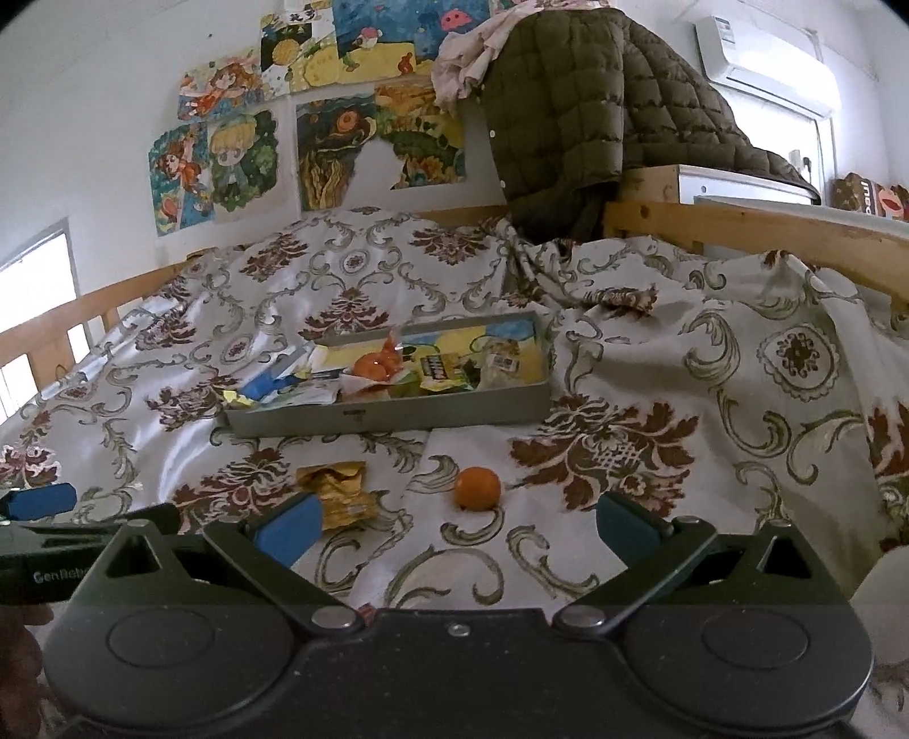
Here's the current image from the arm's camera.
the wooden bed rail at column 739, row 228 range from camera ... 16.6 in
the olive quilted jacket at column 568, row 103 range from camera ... 28.1 in
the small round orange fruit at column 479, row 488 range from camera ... 11.6 in
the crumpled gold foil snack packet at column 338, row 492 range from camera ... 13.0 in
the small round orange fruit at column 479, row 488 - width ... 1.4 in
